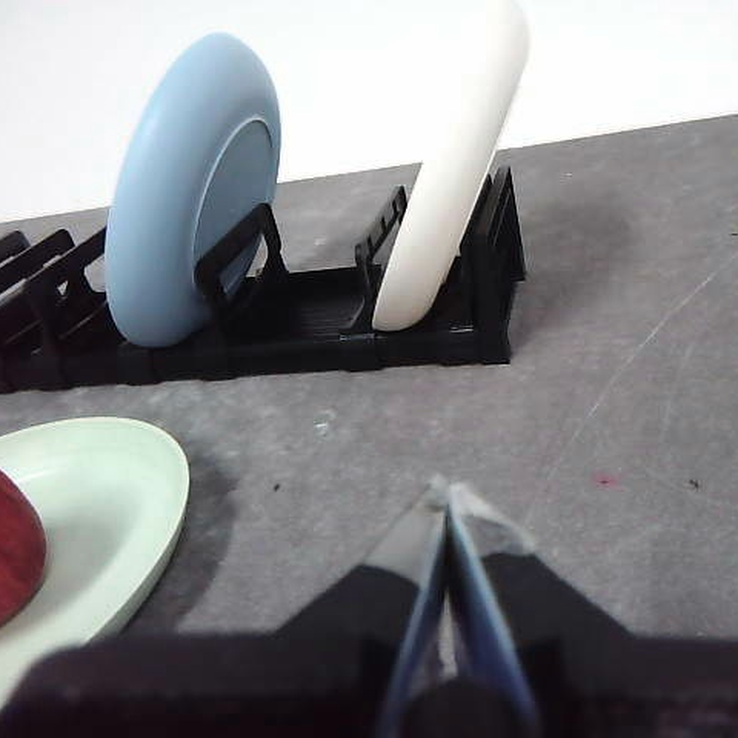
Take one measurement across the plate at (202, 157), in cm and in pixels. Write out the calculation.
Physical size ~ 17.9 cm
Edge pixels: (127, 338), (252, 52)
Size in the image = sqrt((252 - 127)**2 + (338 - 52)**2) = 312 px
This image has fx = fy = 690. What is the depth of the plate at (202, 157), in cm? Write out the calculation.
Depth = focal length * physical size / size in the image = 690 * 17.9 / 312 = 39.6 cm
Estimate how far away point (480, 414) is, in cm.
36.0
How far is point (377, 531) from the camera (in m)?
0.305
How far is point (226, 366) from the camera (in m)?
0.436
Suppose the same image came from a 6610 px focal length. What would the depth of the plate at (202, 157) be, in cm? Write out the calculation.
Depth = focal length * physical size / size in the image = 6610 * 17.9 / 312 = 379.2 cm
